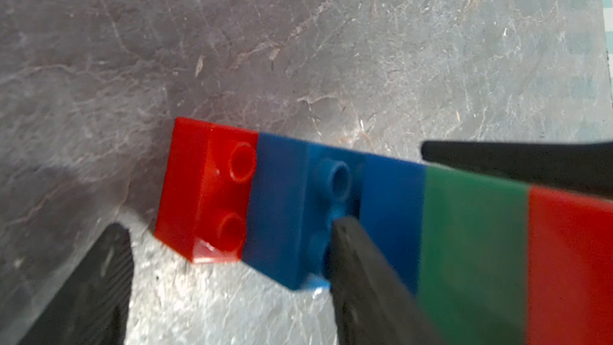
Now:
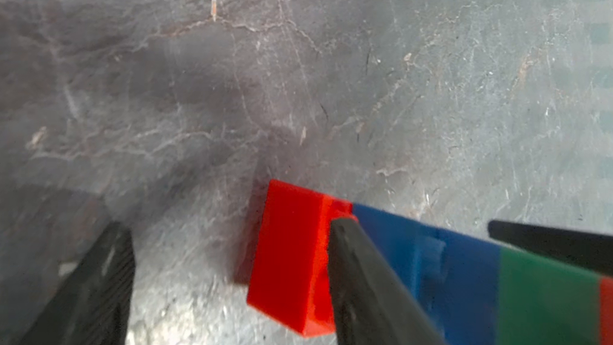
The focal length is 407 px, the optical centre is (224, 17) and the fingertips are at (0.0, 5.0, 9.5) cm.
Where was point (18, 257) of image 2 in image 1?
out of view
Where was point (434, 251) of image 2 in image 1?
[325, 172]
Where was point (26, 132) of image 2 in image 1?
out of view
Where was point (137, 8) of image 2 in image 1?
out of view
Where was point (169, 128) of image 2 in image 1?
[10, 61]
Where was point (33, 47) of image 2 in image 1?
out of view
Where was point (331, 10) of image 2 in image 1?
out of view
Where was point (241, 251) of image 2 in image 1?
[121, 191]
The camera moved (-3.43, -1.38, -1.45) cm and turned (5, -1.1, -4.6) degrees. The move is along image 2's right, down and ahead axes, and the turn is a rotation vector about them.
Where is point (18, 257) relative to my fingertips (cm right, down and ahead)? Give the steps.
Match in image 1: out of view, so can't triangulate
Depth by eye ~ 8.4 cm
Right of the camera ~ -4.3 cm
Down from the camera ~ 4.7 cm
From the fingertips = (right, down, depth) - fingertips = (-4.3, 4.7, 8.4) - (0.0, 5.0, 9.5) = (-4.3, -0.3, -1.1) cm
Between the fingers? maybe
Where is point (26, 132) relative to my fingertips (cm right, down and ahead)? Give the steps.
Match in image 1: out of view, so can't triangulate
Depth by eye ~ 8.8 cm
Right of the camera ~ -4.3 cm
Down from the camera ~ 2.3 cm
From the fingertips = (right, down, depth) - fingertips = (-4.3, 2.3, 8.8) - (0.0, 5.0, 9.5) = (-4.3, -2.7, -0.7) cm
Between the fingers? no
